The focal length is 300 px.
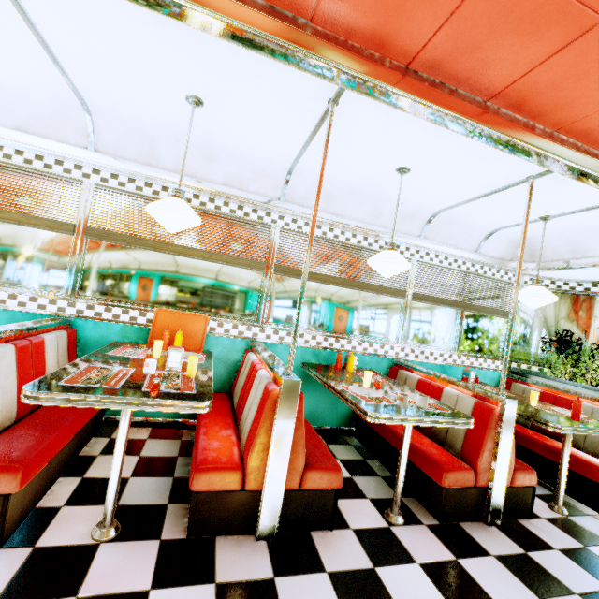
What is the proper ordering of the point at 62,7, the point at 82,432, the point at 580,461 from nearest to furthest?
the point at 62,7 < the point at 82,432 < the point at 580,461

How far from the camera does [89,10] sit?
1.77m

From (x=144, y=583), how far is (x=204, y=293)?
2.48 meters

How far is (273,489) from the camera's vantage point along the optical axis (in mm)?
2018

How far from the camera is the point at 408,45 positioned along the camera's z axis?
70.1 inches

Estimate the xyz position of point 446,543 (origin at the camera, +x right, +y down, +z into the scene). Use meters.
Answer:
(1.12, 1.85, 2.27)

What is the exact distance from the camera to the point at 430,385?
336 centimetres

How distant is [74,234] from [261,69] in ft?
8.23

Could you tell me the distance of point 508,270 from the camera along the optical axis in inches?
182

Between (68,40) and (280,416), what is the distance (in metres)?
2.92

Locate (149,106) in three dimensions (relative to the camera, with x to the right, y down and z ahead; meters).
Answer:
(-1.32, -1.70, 2.63)

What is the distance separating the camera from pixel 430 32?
66.2 inches

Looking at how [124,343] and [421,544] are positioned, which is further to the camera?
[124,343]

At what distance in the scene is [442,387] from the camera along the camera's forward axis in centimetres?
321

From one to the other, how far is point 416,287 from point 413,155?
204 centimetres

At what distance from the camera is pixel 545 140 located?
2238 millimetres

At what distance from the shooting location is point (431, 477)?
102 inches

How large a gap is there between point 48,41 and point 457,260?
16.0ft

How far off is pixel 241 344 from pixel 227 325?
0.28m

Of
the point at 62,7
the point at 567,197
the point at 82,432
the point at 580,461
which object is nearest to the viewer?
the point at 62,7

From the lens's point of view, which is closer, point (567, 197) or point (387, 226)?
point (567, 197)

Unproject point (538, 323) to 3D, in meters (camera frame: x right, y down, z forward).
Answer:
(3.87, 0.39, 4.85)
